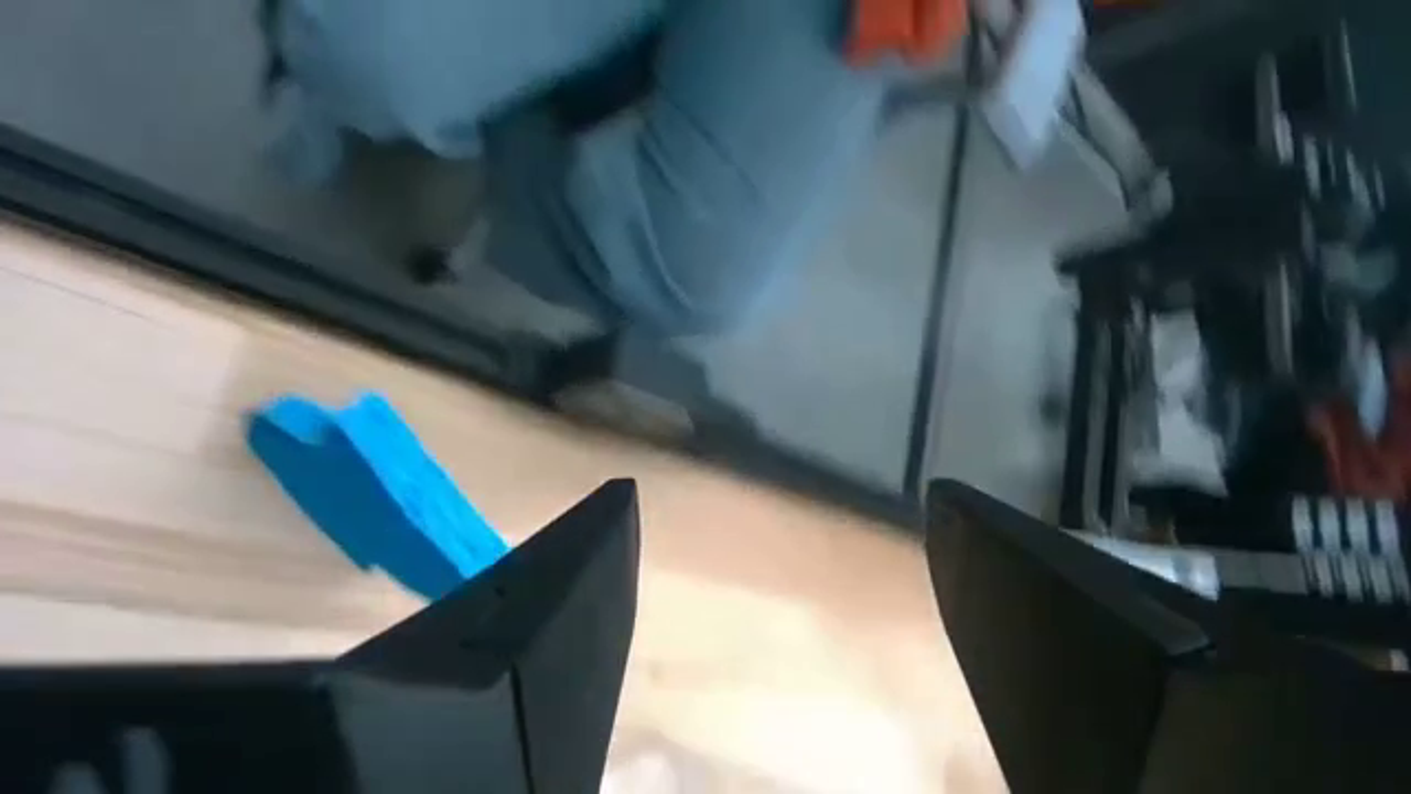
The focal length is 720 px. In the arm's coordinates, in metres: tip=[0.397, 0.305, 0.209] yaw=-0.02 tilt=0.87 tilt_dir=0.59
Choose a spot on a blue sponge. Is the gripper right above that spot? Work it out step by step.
Blue sponge: pixel (349, 464)
Going straight down, the gripper lands at: (481, 496)
Error right in the picture ~ -0.026 m
Error up in the picture ~ 0.007 m
Picture right, in the arm's axes = (cos(yaw), sin(yaw)) = (cos(-0.02), sin(-0.02)) = (1.000, -0.020)
Picture up, in the arm's axes = (-sin(yaw), cos(yaw)) = (0.020, 1.000)
Move = error right * picture right + error up * picture up = -0.026 * (1.000, -0.020) + 0.007 * (0.020, 1.000) = (-0.026, 0.008) m
New position = tip + move = (0.397, 0.305) + (-0.026, 0.008) = (0.371, 0.313) m
Length of the move = sqrt((-0.026)**2 + 0.008**2) = 0.027 m
Lined up (within 0.02 m)? 0.027 >= 0.02, so no
